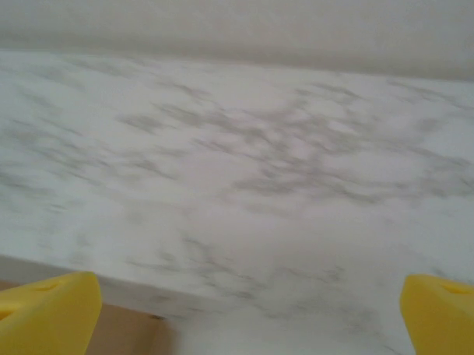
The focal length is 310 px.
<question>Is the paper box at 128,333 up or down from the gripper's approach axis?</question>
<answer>Down.</answer>
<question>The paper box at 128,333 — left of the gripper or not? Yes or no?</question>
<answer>Yes</answer>
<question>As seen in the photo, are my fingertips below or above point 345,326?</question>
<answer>Above.</answer>
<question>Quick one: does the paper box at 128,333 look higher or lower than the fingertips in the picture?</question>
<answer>Lower.</answer>
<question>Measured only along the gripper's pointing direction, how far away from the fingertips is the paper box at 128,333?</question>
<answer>Roughly 92 millimeters.</answer>
